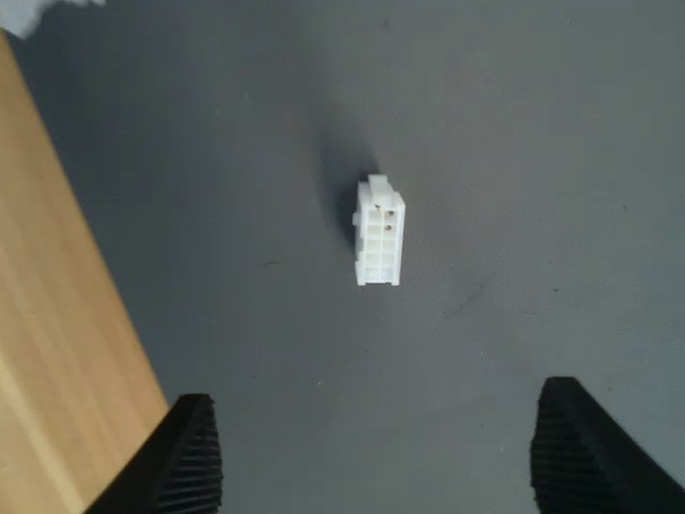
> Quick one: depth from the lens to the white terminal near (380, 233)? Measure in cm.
17.9 cm.
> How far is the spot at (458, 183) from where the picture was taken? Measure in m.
About 0.196 m from the camera.
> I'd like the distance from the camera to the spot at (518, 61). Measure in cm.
Its depth is about 18.4 cm.
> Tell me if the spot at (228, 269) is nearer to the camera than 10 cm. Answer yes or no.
no
